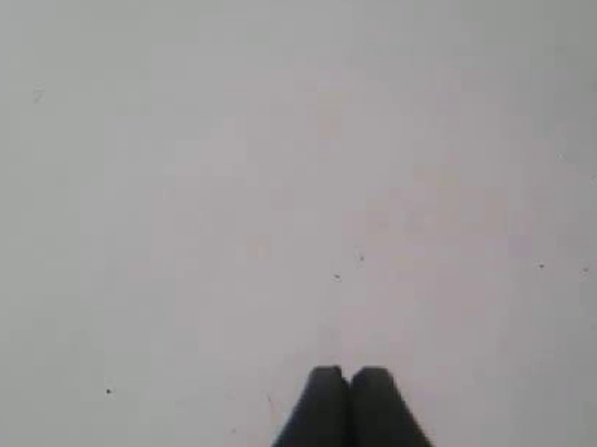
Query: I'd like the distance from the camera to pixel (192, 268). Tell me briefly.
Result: Around 35.6 cm.
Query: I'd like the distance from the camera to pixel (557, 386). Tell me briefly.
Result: Around 28.8 cm.
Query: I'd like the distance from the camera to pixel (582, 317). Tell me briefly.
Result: Around 31.0 cm.
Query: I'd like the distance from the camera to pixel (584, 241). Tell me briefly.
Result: Around 34.0 cm.
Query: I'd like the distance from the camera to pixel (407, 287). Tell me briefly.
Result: Around 33.2 cm.
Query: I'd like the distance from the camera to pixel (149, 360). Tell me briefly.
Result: Around 31.9 cm.
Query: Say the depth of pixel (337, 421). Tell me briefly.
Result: Estimated at 9.6 cm.
